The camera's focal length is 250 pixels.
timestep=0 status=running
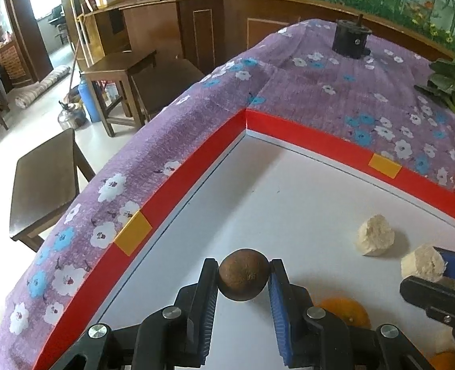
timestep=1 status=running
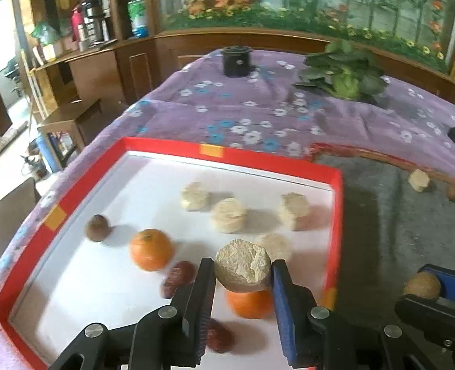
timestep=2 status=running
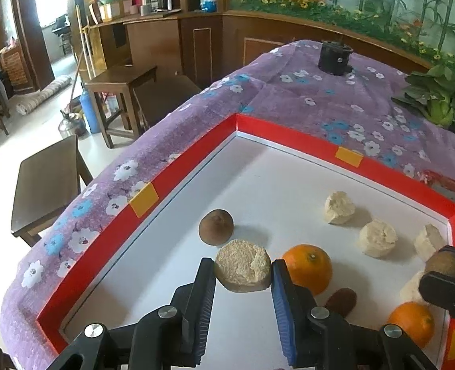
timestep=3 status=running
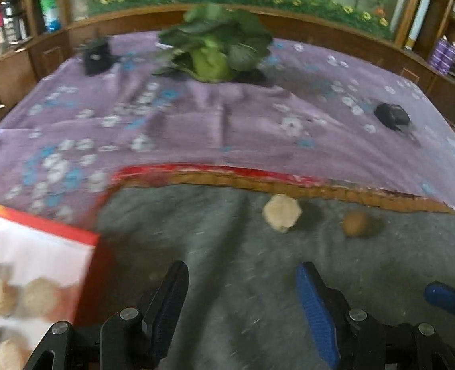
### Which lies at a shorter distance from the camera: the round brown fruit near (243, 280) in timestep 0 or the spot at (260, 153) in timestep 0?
The round brown fruit near (243, 280) in timestep 0.

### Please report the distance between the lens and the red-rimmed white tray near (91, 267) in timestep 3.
12.6 centimetres.

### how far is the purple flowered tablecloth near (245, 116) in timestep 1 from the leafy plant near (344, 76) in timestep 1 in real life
20.5 centimetres.

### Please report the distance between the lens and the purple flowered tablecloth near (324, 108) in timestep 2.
32.1 centimetres.

